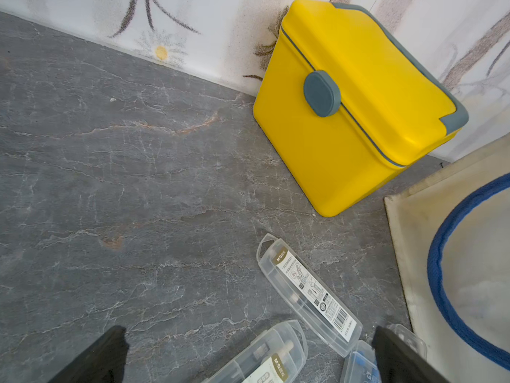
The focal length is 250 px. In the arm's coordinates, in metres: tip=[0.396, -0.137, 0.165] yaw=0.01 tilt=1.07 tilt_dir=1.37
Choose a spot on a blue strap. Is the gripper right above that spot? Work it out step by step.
Blue strap: at (496, 186)
Going straight down, the gripper lands at: (187, 353)
Offset right in the picture ≈ 0.240 m
Offset up in the picture ≈ 0.122 m
Picture right, in the arm's axes = (cos(yaw), sin(yaw)) = (cos(0.01), sin(0.01)) = (1.000, 0.010)
Picture up, in the arm's axes = (-sin(yaw), cos(yaw)) = (-0.010, 1.000)
Move = offset right · picture right + offset up · picture up = 0.240 · (1.000, 0.010) + 0.122 · (-0.010, 1.000) = (0.239, 0.124) m
Target = tip + move = (0.396, -0.137) + (0.239, 0.124) = (0.635, -0.013) m
Distance to move = √(0.239² + 0.124²) = 0.269 m
Lined up (within 0.02 m)? 0.269 ≥ 0.02, so no
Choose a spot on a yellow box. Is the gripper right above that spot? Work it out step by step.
Yellow box: at (355, 111)
Going straight down, the gripper lands at: (187, 353)
Offset right in the picture ≈ 0.114 m
Offset up in the picture ≈ 0.187 m
Picture right, in the arm's axes = (cos(yaw), sin(yaw)) = (cos(0.01), sin(0.01)) = (1.000, 0.010)
Picture up, in the arm's axes = (-sin(yaw), cos(yaw)) = (-0.010, 1.000)
Move = offset right · picture right + offset up · picture up = 0.114 · (1.000, 0.010) + 0.187 · (-0.010, 1.000) = (0.112, 0.188) m
Target = tip + move = (0.396, -0.137) + (0.112, 0.188) = (0.508, 0.051) m
Distance to move = √(0.112² + 0.188²) = 0.219 m
Lined up (within 0.02 m)? 0.219 ≥ 0.02, so no
